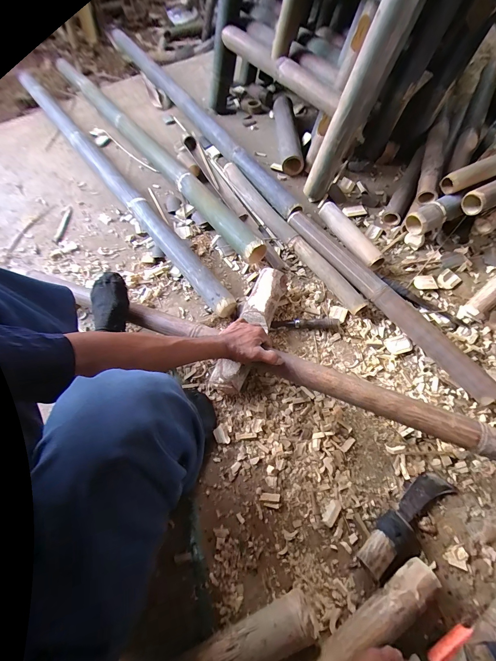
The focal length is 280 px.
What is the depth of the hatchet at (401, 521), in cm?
53.7
